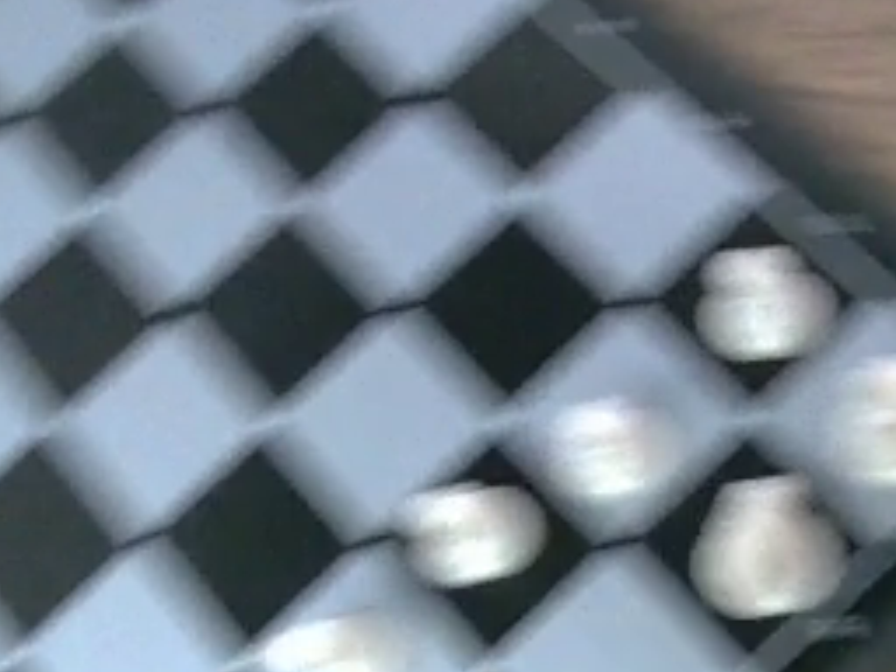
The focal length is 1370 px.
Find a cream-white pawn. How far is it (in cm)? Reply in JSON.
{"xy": [771, 558], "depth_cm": 22.7}
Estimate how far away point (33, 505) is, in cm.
25.6
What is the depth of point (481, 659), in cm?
23.2
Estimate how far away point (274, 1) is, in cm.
28.3
